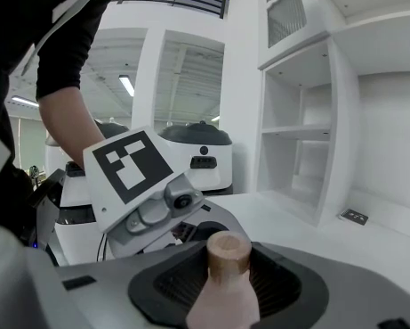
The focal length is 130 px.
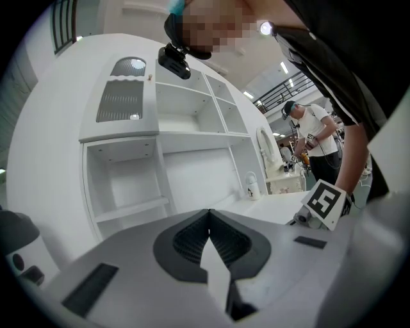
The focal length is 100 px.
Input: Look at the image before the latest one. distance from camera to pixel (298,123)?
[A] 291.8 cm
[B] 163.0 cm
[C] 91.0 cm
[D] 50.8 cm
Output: [D] 50.8 cm
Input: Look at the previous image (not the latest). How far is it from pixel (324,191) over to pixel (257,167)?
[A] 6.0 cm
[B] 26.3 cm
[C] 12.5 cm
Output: [B] 26.3 cm
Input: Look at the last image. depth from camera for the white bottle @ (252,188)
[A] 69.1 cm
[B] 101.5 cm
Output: [A] 69.1 cm
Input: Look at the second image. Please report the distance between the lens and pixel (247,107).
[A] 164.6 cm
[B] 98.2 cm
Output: [A] 164.6 cm
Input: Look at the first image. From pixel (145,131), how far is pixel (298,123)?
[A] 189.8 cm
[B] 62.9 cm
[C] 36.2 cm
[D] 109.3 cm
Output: [B] 62.9 cm
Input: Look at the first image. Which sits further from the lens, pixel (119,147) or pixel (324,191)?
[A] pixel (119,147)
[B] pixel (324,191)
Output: [B] pixel (324,191)
